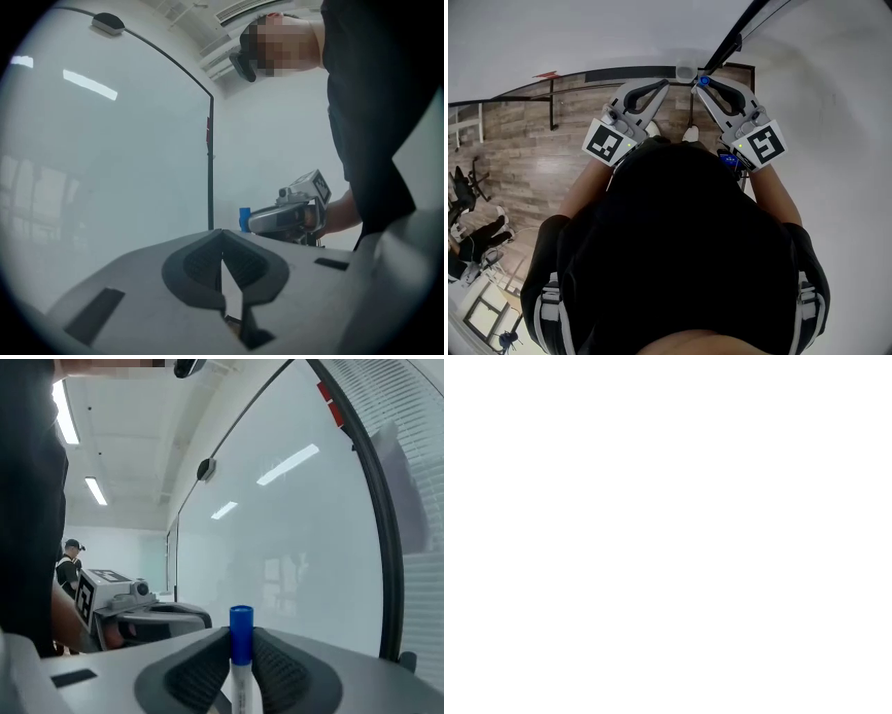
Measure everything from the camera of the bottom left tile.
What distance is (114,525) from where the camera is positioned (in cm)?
452.9

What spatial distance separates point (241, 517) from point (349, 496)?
0.27 meters

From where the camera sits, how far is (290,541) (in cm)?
24.7

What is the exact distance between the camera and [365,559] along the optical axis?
13.5 centimetres

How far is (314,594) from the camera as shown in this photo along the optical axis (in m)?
0.19

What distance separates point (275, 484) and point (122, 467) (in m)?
4.25

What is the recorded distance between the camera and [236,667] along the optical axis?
0.09 metres

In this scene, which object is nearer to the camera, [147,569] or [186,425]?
[186,425]

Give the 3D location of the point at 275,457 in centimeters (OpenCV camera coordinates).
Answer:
(10.8, -16.8, 29.8)

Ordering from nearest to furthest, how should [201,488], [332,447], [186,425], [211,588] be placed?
[332,447] < [211,588] < [201,488] < [186,425]

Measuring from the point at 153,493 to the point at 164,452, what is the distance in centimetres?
184.0

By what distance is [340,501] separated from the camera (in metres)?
0.17

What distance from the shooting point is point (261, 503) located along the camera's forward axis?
0.33 m

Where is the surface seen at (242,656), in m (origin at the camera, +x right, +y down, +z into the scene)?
(0.013, 0.088, 0.095)

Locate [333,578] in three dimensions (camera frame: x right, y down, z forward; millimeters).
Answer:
(147, 54, 171)

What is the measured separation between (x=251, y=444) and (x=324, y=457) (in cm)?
24.1

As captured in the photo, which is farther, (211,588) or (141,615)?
(211,588)

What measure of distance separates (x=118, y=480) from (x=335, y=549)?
484.9cm

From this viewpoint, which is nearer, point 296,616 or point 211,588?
point 296,616

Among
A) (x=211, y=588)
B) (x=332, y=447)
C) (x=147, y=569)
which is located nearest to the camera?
(x=332, y=447)

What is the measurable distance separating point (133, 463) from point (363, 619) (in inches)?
168.59

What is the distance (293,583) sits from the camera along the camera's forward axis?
23.3 cm

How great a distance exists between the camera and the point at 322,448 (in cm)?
19.6
